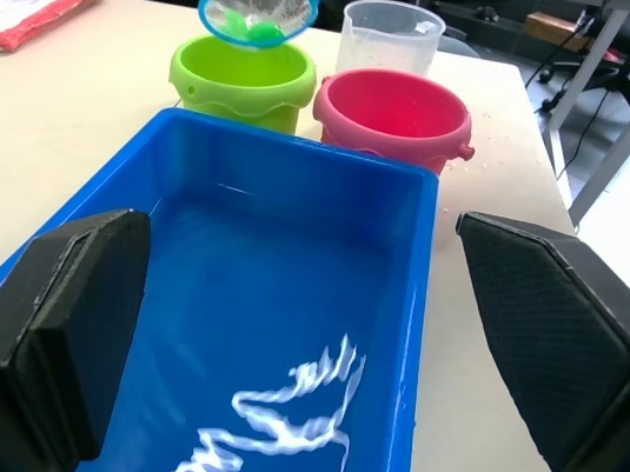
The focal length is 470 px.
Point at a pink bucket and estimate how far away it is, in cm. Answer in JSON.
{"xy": [393, 114], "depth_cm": 37.6}
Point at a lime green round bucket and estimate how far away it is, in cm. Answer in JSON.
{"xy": [205, 66], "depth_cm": 37.0}
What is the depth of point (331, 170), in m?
0.30
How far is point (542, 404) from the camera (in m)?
0.07
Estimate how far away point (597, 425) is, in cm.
6.2
